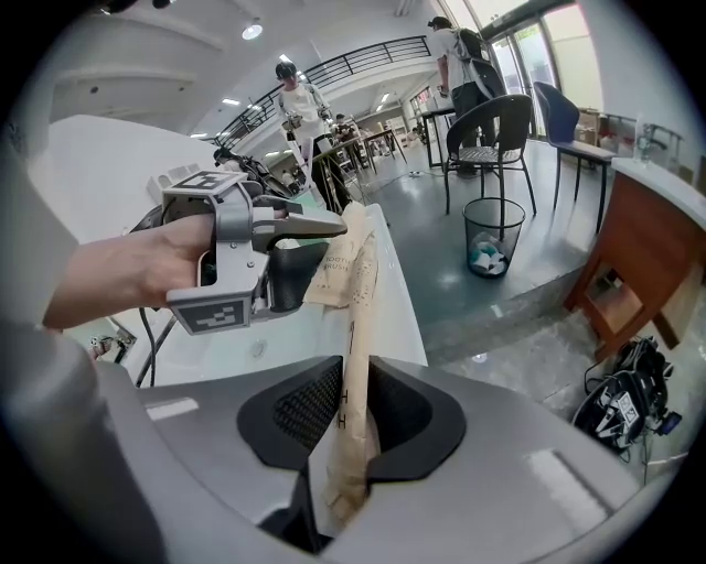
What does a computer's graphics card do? It does the calculations needed to draw images and video on the screen.
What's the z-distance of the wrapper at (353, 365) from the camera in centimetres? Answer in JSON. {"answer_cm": 9.3}
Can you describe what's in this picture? A gripper holds a long tan paper packet over a white surface while a hand wearing another gripper device reaches in from the left, with chairs, a trash bin and people in a large room behind.
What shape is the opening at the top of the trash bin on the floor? The opening of the bin is round.
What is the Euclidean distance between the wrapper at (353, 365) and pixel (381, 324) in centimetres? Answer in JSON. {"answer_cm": 5.0}
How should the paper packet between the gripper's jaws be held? Grip it gently but firmly so that the paper doesn't tear or crumple and the packet doesn't slip.
